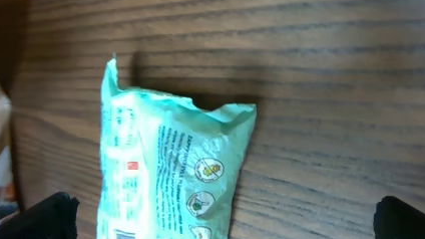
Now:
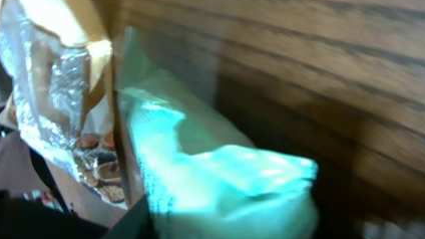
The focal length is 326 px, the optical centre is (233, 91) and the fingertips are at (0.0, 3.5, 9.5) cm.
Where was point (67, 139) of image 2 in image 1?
out of view
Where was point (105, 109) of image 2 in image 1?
[5, 161]
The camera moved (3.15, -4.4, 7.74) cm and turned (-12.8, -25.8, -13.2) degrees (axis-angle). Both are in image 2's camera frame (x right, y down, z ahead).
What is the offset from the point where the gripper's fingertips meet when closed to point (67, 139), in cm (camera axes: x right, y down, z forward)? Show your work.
Match in image 1: out of view, so can't triangulate
Estimated depth: about 19.9 cm
Right of the camera = (x - centre x) * depth / focal length = (67 - 233) * 19.9 / 326 = -10.1 cm
Down from the camera = (y - centre y) * depth / focal length = (139 - 91) * 19.9 / 326 = 2.9 cm
From the fingertips = (right, down, depth) - fingertips = (-10.1, 2.9, 19.9) - (0.0, 3.5, 9.5) = (-10.1, -0.6, 10.4) cm
If I closed now, would that point be between the fingertips? no
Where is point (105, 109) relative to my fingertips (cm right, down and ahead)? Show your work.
Match in image 1: (5, 161)
Lens distortion: small
With the camera's turn undone = (5, 161) rotated by (12.8, 25.8, 13.2) degrees = (180, 52)
Shift in x = 180 - 105 = 75 px
Pixels from centre = 180 - 233 = -53 px
Depth = (focal length * move right - pixels from centre * move ahead) / shift = (326 * 3.15 - (-53) * 7.74) / 75 = (1026.9 - (-410.22)) / 75 = 1437.12 / 75 = 19.2 cm
Right of the camera = (x - centre x) * depth / focal length = (105 - 233) * 19.2 / 326 = -7.5 cm
Down from the camera = (y - centre y) * depth / focal length = (109 - 91) * 19.2 / 326 = 1.1 cm
From the fingertips = (right, down, depth) - fingertips = (-7.5, 1.1, 19.2) - (0.0, 3.5, 9.5) = (-7.5, -2.4, 9.7) cm
If I closed now, would that point be between the fingertips? no
